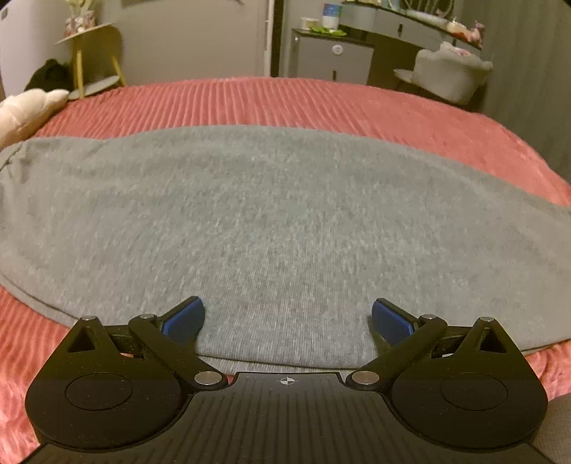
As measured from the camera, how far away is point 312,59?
115.7 centimetres

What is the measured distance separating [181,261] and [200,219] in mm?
37

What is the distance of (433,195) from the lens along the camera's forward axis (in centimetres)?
21.6

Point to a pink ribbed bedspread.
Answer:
[321, 104]

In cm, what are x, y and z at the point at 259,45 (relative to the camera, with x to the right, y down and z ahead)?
(-16.4, -125.7, 137.6)

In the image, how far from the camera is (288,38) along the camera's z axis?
1220mm

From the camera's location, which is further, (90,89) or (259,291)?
(90,89)

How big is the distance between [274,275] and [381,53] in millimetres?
1492

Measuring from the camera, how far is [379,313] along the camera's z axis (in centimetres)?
12.5

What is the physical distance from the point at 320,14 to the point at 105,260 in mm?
1754

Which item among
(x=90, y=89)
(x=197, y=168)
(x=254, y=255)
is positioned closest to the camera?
(x=254, y=255)

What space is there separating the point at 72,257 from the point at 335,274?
20.3 cm

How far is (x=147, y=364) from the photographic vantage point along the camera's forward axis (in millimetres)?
61

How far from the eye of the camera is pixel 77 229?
17.7 centimetres

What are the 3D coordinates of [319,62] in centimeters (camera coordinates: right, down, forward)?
(18.3, -93.3, 116.8)

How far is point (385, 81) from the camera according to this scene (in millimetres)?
1233

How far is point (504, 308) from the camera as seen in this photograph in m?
0.141

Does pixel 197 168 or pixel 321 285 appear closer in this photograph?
pixel 321 285
